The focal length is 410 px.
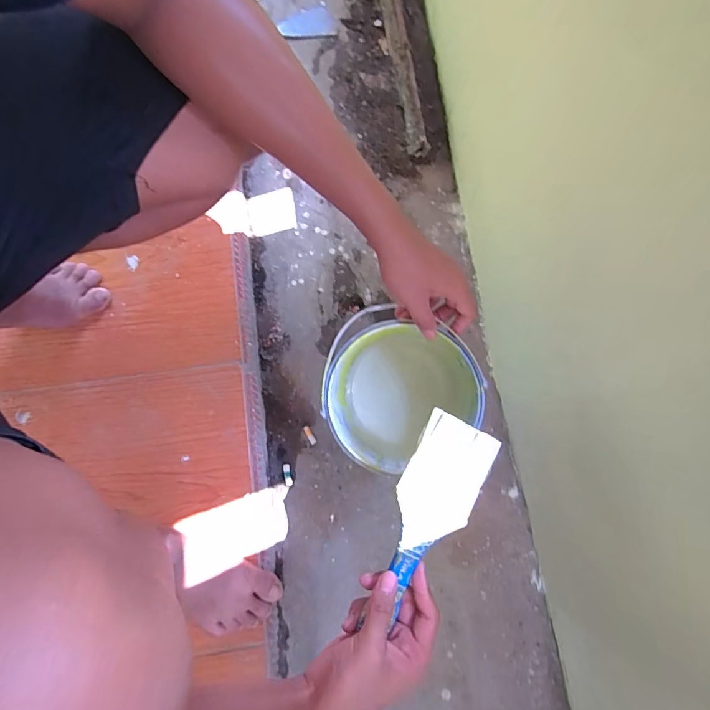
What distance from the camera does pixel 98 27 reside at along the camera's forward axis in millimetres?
316

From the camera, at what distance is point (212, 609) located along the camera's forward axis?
549 millimetres

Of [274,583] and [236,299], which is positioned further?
[236,299]

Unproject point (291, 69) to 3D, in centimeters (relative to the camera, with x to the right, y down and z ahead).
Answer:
(-5.1, -22.7, 32.9)

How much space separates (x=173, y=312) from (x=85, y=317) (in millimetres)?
129

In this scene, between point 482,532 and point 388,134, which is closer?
point 482,532

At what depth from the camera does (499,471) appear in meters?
0.646

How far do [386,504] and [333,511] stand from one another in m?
0.081

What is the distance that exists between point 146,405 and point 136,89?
430 mm

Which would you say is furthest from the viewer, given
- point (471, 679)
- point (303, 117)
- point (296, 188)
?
point (296, 188)

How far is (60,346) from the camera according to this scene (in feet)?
2.079

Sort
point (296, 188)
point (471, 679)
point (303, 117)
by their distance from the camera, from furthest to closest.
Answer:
point (296, 188) > point (471, 679) > point (303, 117)

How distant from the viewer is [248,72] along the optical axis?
331 millimetres

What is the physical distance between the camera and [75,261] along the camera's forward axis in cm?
64.4

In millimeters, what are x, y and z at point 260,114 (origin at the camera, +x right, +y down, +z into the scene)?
(-81, -205, 354)

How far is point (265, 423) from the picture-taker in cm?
64.3

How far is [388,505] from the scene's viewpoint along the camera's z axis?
626 mm

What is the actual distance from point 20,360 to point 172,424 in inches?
9.86

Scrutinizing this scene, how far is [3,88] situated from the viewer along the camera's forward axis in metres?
0.322

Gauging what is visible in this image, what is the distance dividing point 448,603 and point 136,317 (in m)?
0.631

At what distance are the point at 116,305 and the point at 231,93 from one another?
42.8 cm

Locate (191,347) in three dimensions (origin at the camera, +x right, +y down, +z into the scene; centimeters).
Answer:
(-25.4, -1.2, 64.4)
